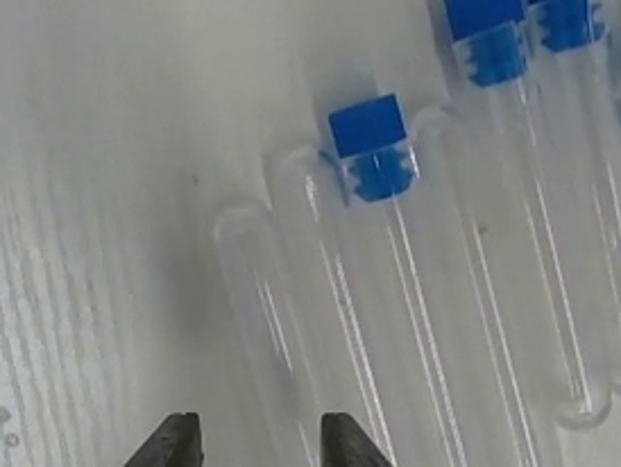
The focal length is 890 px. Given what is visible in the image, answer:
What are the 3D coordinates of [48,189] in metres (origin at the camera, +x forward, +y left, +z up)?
(0.160, 0.048, 0.008)

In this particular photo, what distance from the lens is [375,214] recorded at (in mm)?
166

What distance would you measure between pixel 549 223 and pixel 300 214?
0.155ft

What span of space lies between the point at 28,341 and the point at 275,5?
0.249 ft

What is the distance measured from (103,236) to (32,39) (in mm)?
37

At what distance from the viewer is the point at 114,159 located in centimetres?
16.1

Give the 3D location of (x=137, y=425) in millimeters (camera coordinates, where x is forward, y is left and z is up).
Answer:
(164, 33, -36)

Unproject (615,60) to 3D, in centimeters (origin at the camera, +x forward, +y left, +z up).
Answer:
(16.9, -5.6, 3.1)

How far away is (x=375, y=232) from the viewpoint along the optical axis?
0.546ft

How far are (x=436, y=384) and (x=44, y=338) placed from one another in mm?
74

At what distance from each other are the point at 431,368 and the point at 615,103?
6.0 centimetres

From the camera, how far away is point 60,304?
0.528ft

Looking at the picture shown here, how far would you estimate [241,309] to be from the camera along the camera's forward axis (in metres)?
0.165

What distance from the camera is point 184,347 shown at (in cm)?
16.4

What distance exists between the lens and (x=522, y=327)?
0.170m

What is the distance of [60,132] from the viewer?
15.9 cm

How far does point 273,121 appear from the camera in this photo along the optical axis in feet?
0.537

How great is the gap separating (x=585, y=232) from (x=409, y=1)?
0.054 m
